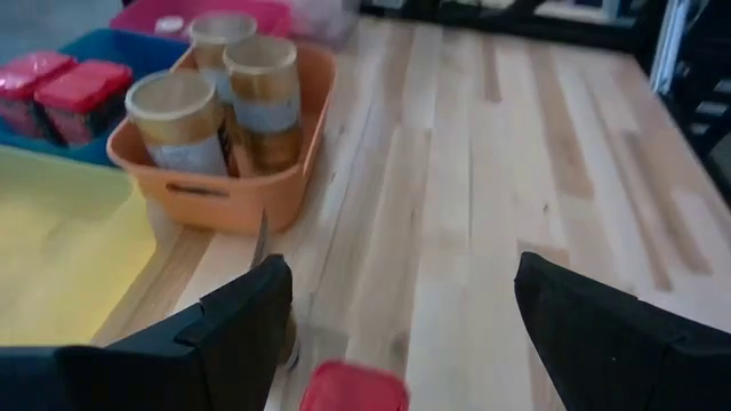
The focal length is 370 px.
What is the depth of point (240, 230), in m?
0.312
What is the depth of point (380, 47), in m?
0.571
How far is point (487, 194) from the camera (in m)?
0.378
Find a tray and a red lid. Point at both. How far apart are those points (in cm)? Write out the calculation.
Tray: pixel (219, 203), depth ≈ 28.2 cm
Red lid: pixel (348, 387), depth ≈ 17.1 cm
Offset in the image plane ≈ 13.6 cm
Depth offset = 28.2 - 17.1 = 11.1 cm
Distance = sqrt(offset in the image plane^2 + depth offset^2) = sqrt(13.6^2 + 11.1^2) = 17.6 cm
